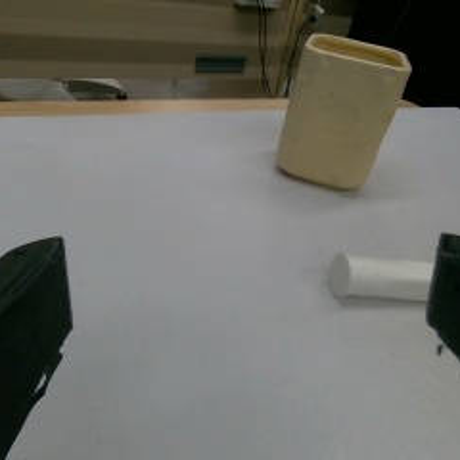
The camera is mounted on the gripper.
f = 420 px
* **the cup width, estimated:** 0.08 m.
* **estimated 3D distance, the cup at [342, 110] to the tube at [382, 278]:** 0.14 m.
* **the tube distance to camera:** 0.25 m.
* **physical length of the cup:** 0.13 m.
